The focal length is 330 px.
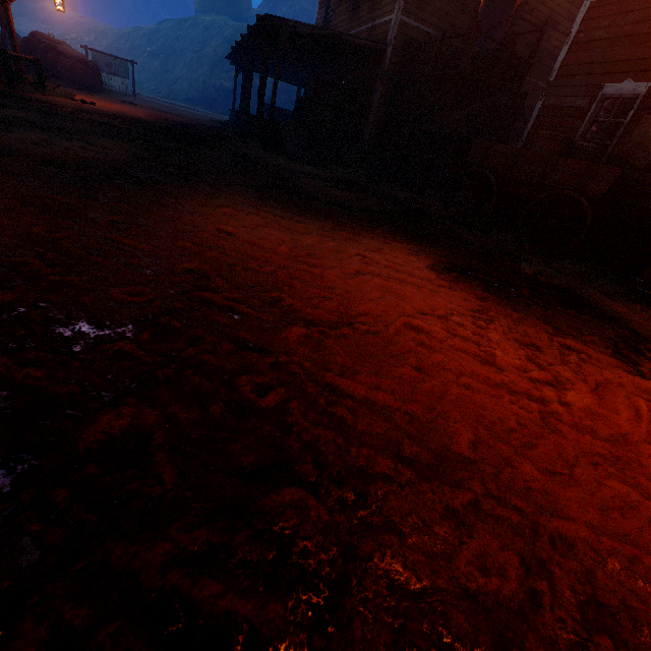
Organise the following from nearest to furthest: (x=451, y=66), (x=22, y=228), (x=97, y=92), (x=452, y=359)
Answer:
1. (x=452, y=359)
2. (x=22, y=228)
3. (x=451, y=66)
4. (x=97, y=92)

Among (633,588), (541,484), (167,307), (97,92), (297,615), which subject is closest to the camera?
(297,615)

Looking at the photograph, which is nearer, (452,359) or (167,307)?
(167,307)

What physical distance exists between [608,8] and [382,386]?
1096 cm

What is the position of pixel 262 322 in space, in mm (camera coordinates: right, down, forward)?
(-358, -15, 1865)

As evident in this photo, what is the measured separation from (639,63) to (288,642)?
35.2 ft

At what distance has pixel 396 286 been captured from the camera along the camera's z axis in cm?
287

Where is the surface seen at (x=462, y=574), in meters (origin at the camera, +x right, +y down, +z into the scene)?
(0.40, 0.73, 0.95)

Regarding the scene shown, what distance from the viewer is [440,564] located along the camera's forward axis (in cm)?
97

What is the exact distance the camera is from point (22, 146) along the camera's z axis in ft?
13.1

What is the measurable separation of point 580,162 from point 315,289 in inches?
244

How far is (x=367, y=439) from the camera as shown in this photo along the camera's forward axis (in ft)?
4.31

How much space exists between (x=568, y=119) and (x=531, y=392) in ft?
30.7

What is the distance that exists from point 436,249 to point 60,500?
4.59 meters

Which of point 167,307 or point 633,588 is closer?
point 633,588

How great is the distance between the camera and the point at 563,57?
26.3ft

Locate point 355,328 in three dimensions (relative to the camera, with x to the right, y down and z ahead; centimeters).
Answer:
(19, 2, 208)

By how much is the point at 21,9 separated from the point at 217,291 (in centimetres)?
12769

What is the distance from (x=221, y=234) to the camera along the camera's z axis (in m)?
2.94

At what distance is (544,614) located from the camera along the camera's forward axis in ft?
3.01

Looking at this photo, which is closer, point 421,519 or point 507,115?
point 421,519

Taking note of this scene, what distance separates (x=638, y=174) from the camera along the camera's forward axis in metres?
6.67

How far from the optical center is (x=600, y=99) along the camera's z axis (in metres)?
7.29
